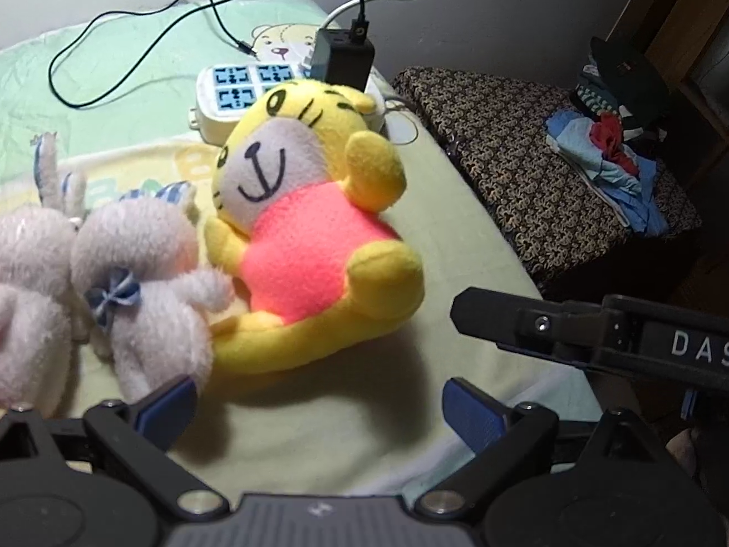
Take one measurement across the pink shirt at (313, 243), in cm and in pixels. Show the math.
Actual size ≈ 8.0 cm
Opposite edges: (252, 308), (353, 203)
Size in pixels = √((353 − 252)² + (308 − 203)²) = 146 px
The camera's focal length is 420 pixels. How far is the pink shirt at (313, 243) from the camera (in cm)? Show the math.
Distance = focal length × actual size / size in pixels = 420 × 8.0 / 146 = 23.0 cm
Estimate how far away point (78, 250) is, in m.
0.197
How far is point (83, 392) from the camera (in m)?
0.212
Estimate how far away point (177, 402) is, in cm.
11.8
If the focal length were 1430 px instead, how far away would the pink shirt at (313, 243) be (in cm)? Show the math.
Distance = focal length × actual size / size in pixels = 1430 × 8.0 / 146 = 78.4 cm
